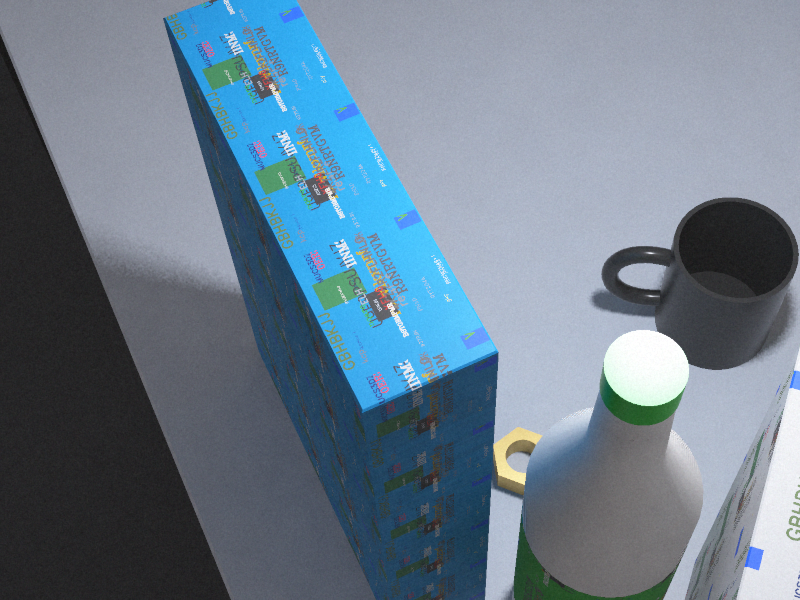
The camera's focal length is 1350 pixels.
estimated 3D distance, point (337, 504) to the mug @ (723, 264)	28.5 cm
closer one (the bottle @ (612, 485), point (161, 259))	the bottle @ (612, 485)
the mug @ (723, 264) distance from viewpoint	82.7 cm
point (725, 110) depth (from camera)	90.1 cm
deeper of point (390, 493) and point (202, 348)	point (202, 348)
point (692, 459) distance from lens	57.3 cm
